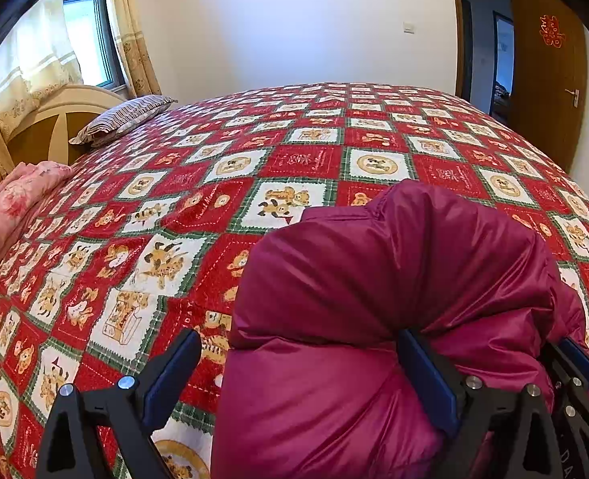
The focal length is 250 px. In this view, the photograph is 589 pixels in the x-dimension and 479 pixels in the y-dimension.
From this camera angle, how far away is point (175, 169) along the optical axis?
1.270 feet

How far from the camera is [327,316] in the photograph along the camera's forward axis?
0.297 ft

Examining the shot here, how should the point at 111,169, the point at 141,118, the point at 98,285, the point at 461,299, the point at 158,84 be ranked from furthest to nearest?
the point at 158,84 → the point at 141,118 → the point at 111,169 → the point at 98,285 → the point at 461,299

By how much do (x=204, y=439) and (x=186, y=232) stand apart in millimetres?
194

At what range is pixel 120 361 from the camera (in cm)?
13.4

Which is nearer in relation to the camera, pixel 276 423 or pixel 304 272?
pixel 276 423

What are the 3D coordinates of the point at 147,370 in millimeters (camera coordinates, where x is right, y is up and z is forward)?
(-53, -46, 68)

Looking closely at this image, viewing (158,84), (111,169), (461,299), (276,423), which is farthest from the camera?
(158,84)

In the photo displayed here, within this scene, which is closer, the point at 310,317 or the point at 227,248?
the point at 310,317

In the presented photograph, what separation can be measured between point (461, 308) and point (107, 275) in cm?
30.4

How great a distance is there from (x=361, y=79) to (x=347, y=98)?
138.0 centimetres

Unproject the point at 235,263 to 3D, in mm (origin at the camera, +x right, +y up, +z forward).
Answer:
(-47, -19, 195)

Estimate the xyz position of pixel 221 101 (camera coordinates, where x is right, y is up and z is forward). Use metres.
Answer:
(-0.322, 0.621, 0.948)

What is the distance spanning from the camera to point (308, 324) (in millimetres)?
91

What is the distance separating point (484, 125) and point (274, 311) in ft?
2.307

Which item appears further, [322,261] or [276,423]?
[322,261]

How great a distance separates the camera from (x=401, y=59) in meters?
1.480

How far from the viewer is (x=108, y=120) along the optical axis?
86.2 centimetres

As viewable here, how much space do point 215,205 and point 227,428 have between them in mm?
234

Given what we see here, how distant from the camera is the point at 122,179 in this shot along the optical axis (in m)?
0.411

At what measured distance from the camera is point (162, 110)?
1.194m

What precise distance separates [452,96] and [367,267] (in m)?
1.208

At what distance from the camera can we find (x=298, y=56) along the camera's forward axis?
1.603 metres
